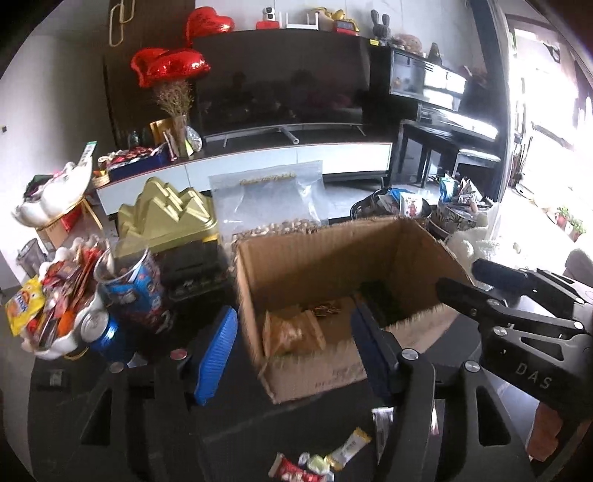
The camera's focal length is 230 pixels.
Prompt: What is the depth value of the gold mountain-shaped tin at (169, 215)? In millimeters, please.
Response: 340 millimeters.

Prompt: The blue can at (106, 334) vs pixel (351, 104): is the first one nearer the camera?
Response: yes

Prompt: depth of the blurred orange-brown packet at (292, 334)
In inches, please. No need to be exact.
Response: That's 11 inches.

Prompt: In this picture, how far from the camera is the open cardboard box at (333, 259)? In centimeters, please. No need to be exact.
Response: Somewhere near 30 centimeters.

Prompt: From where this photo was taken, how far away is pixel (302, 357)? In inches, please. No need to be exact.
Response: About 6 inches.

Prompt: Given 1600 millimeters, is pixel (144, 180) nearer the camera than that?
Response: yes

